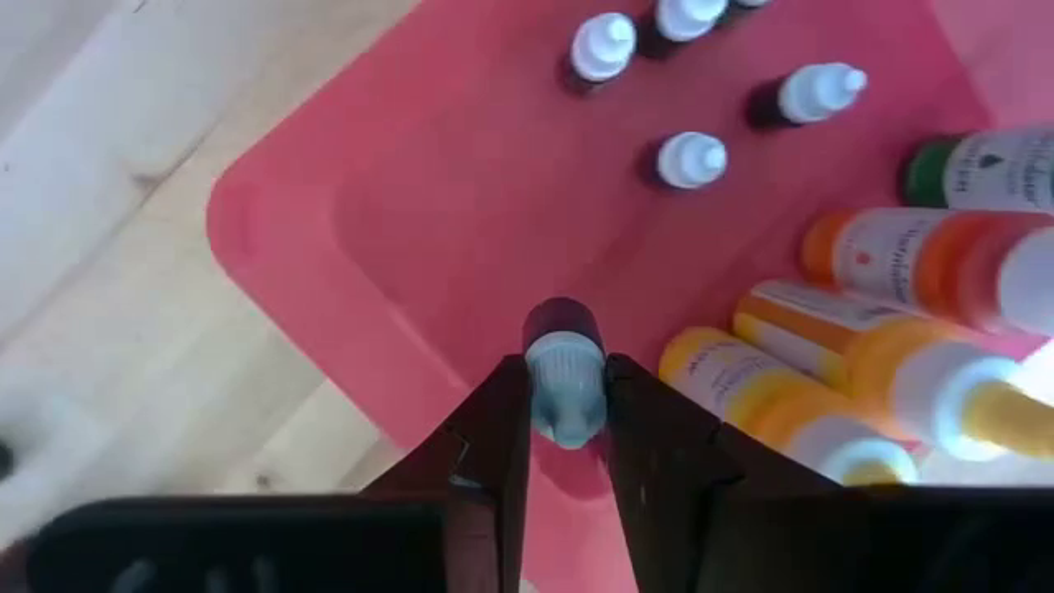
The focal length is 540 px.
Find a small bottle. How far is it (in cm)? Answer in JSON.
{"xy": [799, 99], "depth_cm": 17.1}
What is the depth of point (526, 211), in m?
0.202
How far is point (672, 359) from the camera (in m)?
0.207
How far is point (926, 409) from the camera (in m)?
0.128
